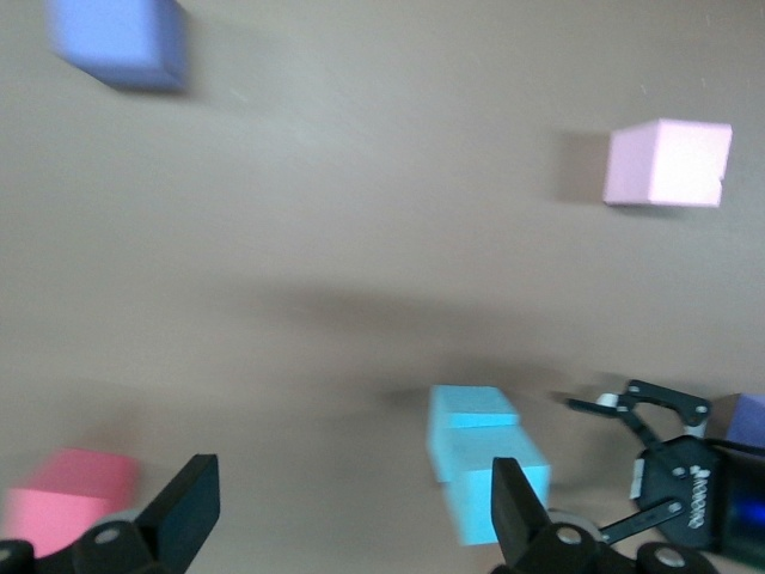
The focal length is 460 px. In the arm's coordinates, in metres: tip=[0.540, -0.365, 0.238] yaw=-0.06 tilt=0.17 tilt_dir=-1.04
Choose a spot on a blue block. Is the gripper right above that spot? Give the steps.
Blue block: pixel (458, 407)
Going straight down, the gripper lands at: (347, 299)
Gap right in the image ≈ 0.089 m
Gap up in the image ≈ -0.087 m
Image right, in the arm's axes = (cos(yaw), sin(yaw)) = (cos(-0.06), sin(-0.06)) = (0.998, -0.060)
Image up, in the arm's axes = (-sin(yaw), cos(yaw)) = (0.060, 0.998)
Move = gap right * image right + gap up * image up = 0.089 * (0.998, -0.060) + (-0.087) * (0.060, 0.998) = (0.084, -0.092) m
New position = tip + move = (0.540, -0.365) + (0.084, -0.092) = (0.624, -0.457) m
Length of the move = sqrt(0.084^2 + (-0.092)^2) = 0.125 m
Lined up (within 0.02 m)? 0.125 >= 0.02, so no
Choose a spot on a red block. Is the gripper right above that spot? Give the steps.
Red block: pixel (78, 487)
Going straight down, the gripper lands at: (347, 299)
Gap right in the image ≈ -0.218 m
Gap up in the image ≈ -0.130 m
Image right, in the arm's axes = (cos(yaw), sin(yaw)) = (cos(-0.06), sin(-0.06)) = (0.998, -0.060)
Image up, in the arm's axes = (-sin(yaw), cos(yaw)) = (0.060, 0.998)
Move = gap right * image right + gap up * image up = -0.218 * (0.998, -0.060) + (-0.130) * (0.060, 0.998) = (-0.225, -0.117) m
New position = tip + move = (0.540, -0.365) + (-0.225, -0.117) = (0.315, -0.482) m
Length of the move = sqrt((-0.225)^2 + (-0.117)^2) = 0.254 m
Lined up (within 0.02 m)? 0.254 >= 0.02, so no
